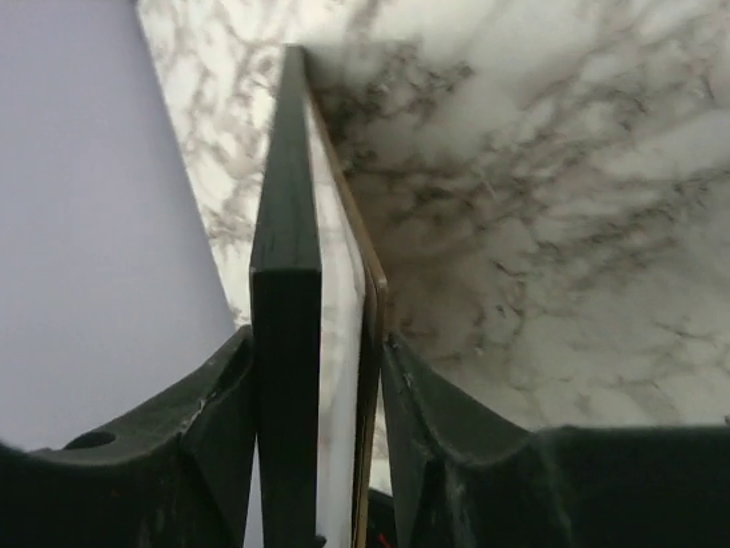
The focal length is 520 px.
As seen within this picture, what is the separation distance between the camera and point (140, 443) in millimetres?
70

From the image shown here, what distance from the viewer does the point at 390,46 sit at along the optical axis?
0.400m

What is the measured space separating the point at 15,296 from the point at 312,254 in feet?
2.396

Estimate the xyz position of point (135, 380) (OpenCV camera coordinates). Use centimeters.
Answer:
(-34.2, 15.8, 76.5)

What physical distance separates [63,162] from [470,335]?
64.0cm

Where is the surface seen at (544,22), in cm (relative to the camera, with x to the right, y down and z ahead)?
(10.5, -14.7, 30.5)

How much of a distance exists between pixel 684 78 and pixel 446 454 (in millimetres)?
273

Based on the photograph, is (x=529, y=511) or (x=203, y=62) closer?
(x=529, y=511)

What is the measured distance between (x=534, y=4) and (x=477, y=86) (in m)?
0.061

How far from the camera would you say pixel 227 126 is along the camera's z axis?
64.0 cm

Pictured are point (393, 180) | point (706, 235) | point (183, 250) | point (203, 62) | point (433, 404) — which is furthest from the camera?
point (183, 250)

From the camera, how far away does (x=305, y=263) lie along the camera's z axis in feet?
0.382

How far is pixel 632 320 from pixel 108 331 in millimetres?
691

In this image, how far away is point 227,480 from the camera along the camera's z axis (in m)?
0.094

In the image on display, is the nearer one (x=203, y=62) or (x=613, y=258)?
(x=613, y=258)

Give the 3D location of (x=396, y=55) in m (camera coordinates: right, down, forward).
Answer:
(0.024, -0.168, 0.399)

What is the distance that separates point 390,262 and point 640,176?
229 mm

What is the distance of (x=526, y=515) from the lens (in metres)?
0.043

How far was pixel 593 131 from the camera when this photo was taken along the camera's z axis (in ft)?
0.988

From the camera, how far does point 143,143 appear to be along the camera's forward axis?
0.799m

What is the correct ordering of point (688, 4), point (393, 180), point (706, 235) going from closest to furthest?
point (688, 4), point (706, 235), point (393, 180)

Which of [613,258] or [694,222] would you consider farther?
[613,258]

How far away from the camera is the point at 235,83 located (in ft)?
1.960
